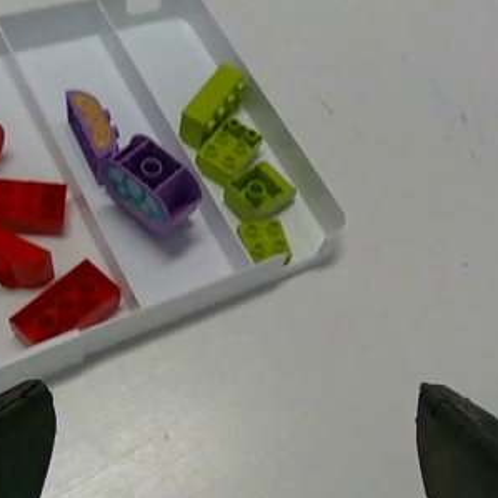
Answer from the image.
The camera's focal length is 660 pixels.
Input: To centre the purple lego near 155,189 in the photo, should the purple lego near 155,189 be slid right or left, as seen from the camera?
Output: right
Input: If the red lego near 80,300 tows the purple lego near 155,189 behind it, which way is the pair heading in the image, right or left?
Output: left
